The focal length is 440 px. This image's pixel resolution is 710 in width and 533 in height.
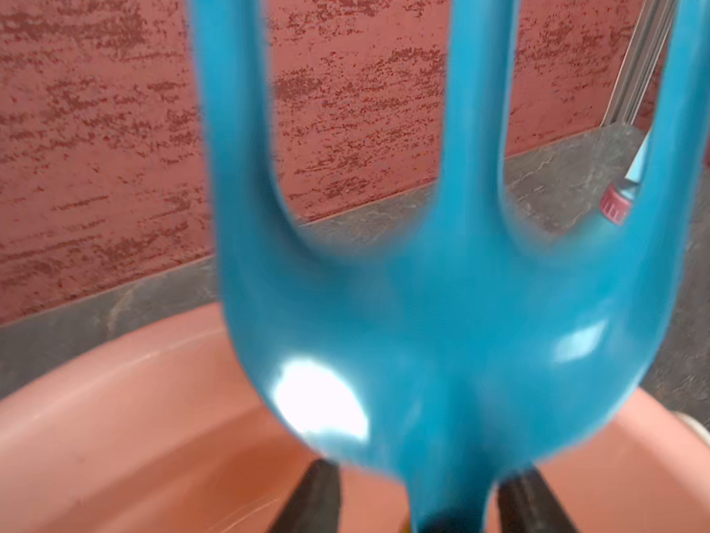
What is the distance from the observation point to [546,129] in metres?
0.588

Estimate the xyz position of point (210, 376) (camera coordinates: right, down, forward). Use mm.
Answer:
(-40, 29, 137)

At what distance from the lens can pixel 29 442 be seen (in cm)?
12.0

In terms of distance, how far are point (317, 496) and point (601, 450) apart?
7.7 cm

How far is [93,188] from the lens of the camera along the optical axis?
36.8 cm

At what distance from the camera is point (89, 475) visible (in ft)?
0.429

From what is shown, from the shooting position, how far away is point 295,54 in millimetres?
369

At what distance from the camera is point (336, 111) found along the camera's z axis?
419mm

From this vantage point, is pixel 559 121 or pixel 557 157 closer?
pixel 557 157

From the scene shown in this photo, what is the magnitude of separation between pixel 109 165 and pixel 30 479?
28.8cm

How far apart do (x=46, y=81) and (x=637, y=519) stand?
1.245ft

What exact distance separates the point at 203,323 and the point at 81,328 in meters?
0.288

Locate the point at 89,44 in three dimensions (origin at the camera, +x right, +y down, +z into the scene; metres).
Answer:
(-0.171, -0.138, 0.308)

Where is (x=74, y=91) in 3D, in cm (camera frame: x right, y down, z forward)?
(-18.6, -11.2, 32.1)

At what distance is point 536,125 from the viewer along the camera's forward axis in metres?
0.571

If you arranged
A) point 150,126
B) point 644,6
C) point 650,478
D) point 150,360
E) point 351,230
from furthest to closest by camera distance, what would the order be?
point 644,6
point 351,230
point 150,126
point 150,360
point 650,478

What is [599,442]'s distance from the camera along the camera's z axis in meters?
0.113

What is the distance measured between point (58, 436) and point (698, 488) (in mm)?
154

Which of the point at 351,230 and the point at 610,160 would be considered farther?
the point at 610,160

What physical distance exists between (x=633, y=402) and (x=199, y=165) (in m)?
0.366

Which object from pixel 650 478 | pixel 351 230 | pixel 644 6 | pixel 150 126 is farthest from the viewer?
pixel 644 6

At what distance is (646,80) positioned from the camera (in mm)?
576

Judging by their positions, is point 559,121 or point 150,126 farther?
point 559,121
